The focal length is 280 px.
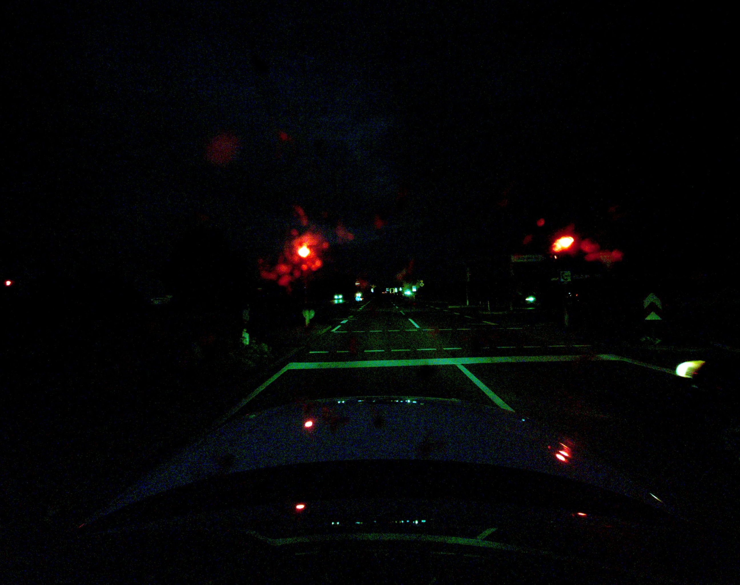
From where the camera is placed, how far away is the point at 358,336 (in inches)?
380

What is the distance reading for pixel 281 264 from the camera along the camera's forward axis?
3676cm

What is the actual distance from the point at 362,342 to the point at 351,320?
6911 millimetres

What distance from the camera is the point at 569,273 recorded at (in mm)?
11169

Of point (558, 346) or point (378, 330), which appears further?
point (378, 330)

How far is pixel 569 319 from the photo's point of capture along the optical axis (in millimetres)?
13722

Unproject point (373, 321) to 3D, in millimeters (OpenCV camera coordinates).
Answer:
(-95, 1611, 14849)

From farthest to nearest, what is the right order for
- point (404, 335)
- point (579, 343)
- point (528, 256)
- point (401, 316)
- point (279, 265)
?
point (279, 265)
point (528, 256)
point (401, 316)
point (404, 335)
point (579, 343)

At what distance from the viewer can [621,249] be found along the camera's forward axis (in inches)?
443

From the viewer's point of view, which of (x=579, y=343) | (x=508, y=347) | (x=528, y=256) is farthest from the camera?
(x=528, y=256)

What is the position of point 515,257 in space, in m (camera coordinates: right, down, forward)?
(9.48, -2.20, 18.68)

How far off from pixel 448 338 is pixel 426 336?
2.60ft

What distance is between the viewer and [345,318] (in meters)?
16.9

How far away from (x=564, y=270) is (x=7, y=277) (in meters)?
24.6

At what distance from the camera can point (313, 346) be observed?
8.04m

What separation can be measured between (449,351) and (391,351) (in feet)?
4.81

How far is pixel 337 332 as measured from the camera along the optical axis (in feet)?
35.1

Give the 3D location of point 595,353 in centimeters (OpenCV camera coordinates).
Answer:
(513, 144, 644)

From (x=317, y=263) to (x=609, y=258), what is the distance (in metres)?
12.1

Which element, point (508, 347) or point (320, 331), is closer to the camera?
point (508, 347)

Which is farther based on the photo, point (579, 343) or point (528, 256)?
point (528, 256)

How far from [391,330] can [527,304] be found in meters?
17.8

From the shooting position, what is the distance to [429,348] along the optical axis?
740 cm
